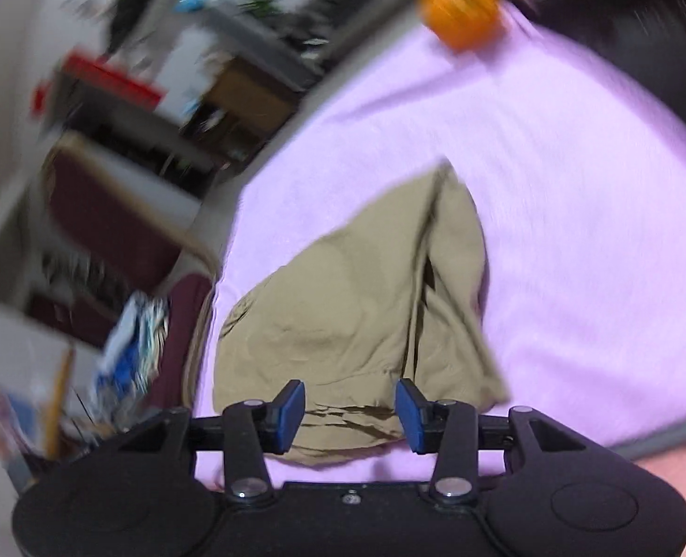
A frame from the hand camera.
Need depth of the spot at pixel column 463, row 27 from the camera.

It's roughly 28.4 cm from the lens.

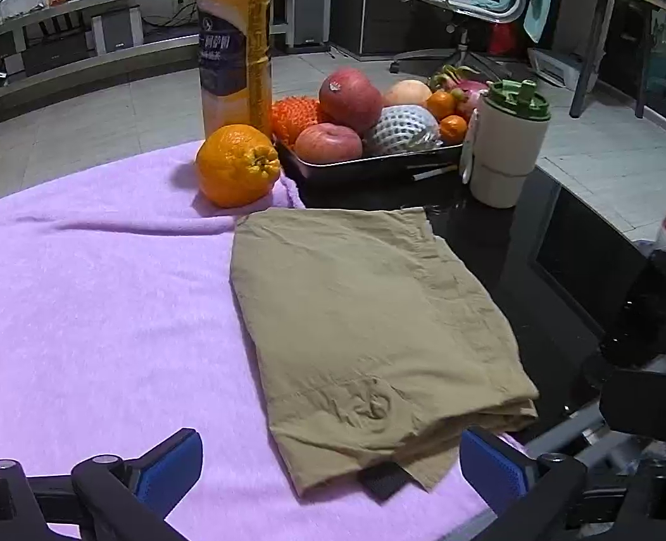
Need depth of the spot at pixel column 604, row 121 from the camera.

It's roughly 193.8 cm from the lens.

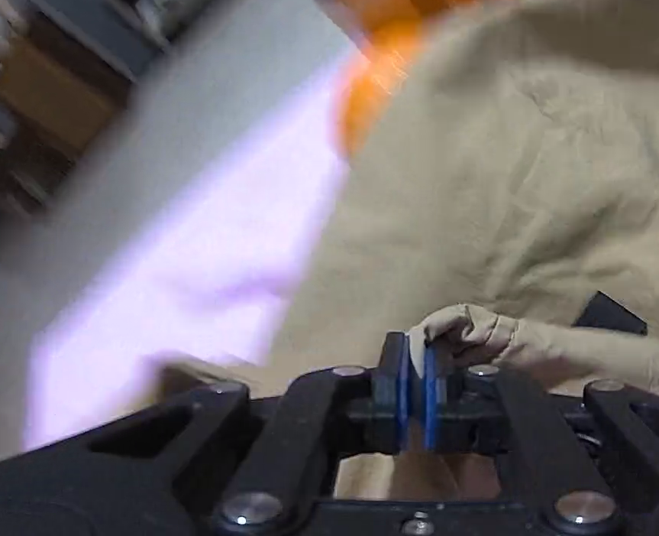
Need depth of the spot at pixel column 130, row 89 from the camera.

It's roughly 223.0 cm from the lens.

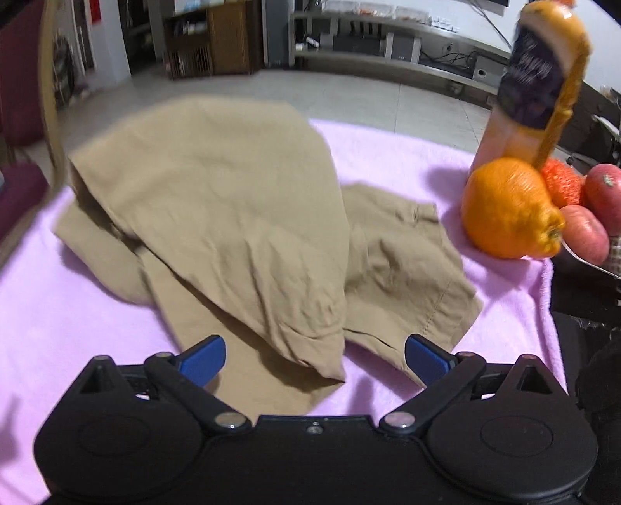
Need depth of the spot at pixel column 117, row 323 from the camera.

It's roughly 19.1 cm from the lens.

